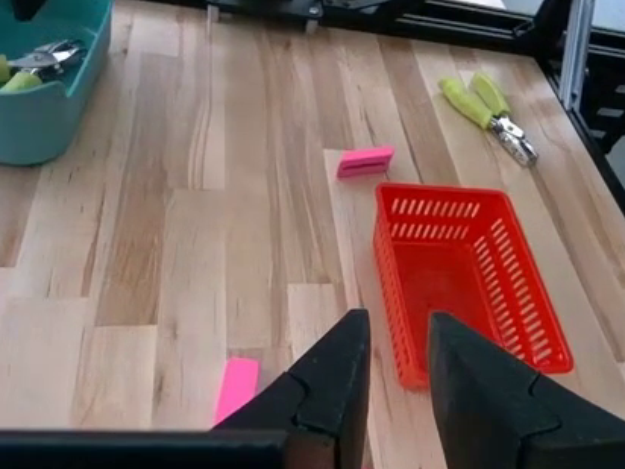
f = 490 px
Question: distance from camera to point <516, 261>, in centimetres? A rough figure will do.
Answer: 36 centimetres

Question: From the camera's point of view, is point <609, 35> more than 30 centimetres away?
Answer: Yes

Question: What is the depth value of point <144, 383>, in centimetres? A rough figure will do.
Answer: 31 centimetres

